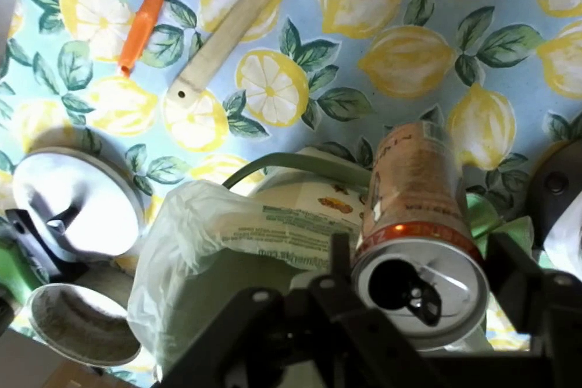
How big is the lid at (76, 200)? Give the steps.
Physical size ≈ 15.7 cm
Endpoints: (39, 150), (118, 255)
Apparent size = √((118 - 39)² + (255 - 150)²) = 131 px
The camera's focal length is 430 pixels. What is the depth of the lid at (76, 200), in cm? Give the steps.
Distance = focal length · physical size / apparent size = 430 · 15.7 / 131 = 51.5 cm
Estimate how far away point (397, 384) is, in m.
0.077
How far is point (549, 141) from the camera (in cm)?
43.4
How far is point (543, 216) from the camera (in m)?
0.443
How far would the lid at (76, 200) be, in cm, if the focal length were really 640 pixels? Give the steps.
Distance = focal length · physical size / apparent size = 640 · 15.7 / 131 = 76.7 cm
